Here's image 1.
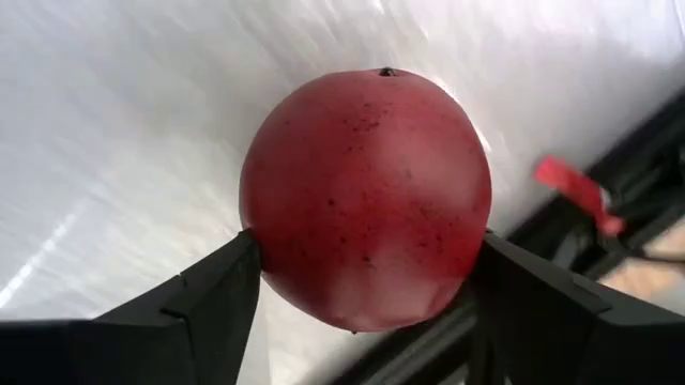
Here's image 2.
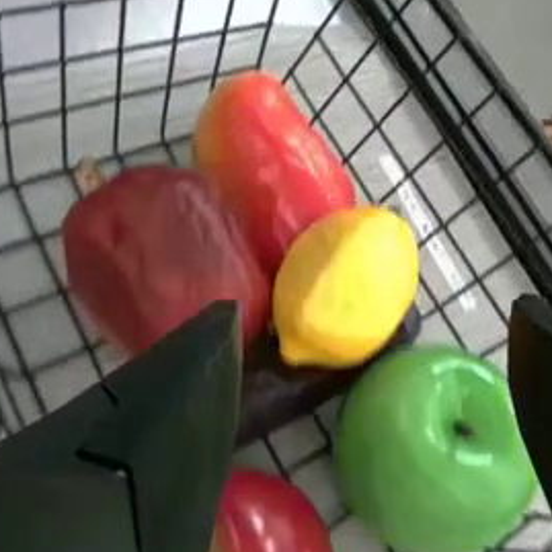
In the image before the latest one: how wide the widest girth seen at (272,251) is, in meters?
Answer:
0.069
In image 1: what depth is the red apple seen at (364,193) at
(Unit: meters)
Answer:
0.082
